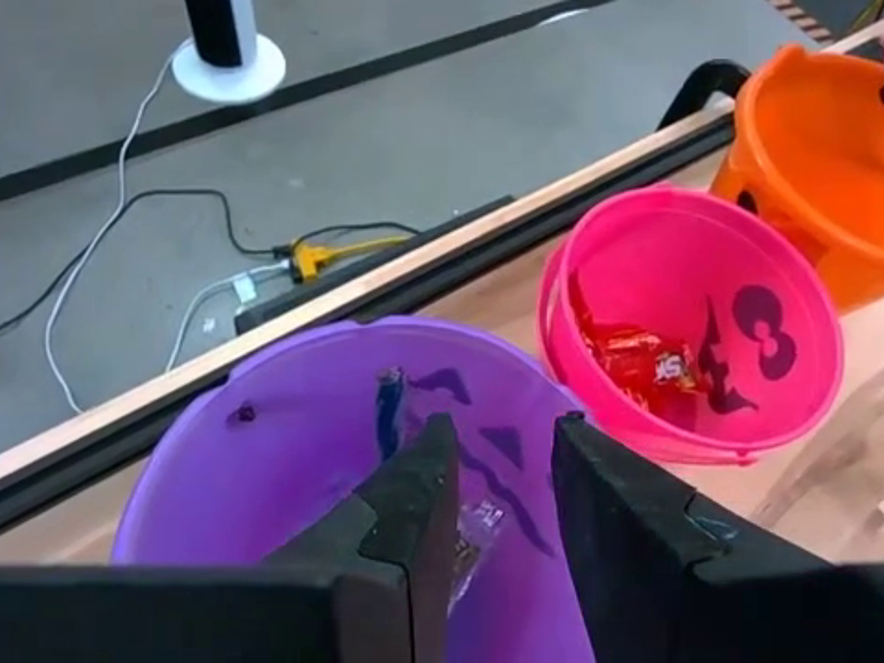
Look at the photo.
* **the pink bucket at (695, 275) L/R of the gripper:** Right
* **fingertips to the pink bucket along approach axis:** 25.4 cm
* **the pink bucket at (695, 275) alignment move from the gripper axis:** Right: 13.5 cm / down: 3.2 cm
